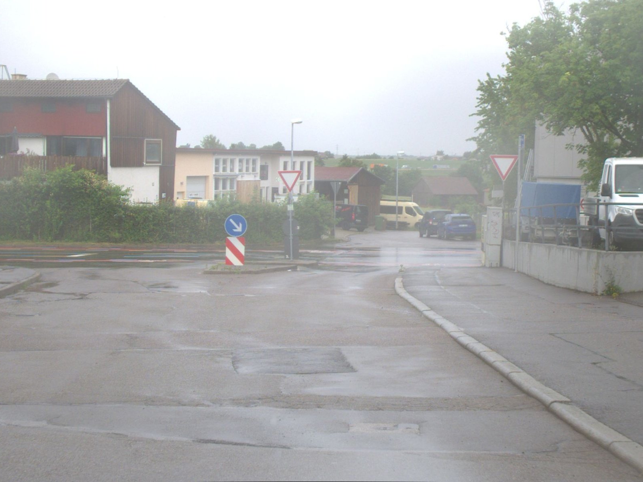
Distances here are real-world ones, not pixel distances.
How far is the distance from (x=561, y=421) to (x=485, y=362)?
4.23 metres

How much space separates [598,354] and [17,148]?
6687cm

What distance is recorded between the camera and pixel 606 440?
30.2 feet

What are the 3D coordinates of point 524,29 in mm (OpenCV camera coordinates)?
(6104, -6343, 41493)

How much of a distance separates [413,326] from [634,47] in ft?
66.2

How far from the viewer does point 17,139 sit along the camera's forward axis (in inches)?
3084

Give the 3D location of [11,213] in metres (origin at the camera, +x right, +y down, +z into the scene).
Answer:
(-14.83, -1.29, 65.82)

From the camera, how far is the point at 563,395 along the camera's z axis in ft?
37.7

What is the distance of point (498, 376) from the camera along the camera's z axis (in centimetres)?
1327

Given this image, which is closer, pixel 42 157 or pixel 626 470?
pixel 626 470

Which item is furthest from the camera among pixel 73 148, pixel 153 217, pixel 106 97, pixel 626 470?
pixel 73 148

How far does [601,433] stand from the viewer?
9.72 metres

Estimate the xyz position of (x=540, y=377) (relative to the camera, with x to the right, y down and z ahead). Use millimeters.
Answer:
(2004, 1246, 12648)

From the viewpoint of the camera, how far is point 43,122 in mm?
76161

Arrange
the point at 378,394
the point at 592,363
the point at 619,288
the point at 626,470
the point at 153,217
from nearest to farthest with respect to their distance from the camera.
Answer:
the point at 626,470 → the point at 378,394 → the point at 592,363 → the point at 619,288 → the point at 153,217

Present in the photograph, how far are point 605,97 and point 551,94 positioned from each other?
2061 millimetres

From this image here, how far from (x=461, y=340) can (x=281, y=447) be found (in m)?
8.22

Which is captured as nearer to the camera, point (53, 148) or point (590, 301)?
point (590, 301)

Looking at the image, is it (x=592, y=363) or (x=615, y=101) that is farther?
(x=615, y=101)

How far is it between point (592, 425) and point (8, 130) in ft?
230

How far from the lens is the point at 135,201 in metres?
65.0

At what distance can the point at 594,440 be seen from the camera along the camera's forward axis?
9.55 metres

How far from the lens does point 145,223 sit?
6491 centimetres
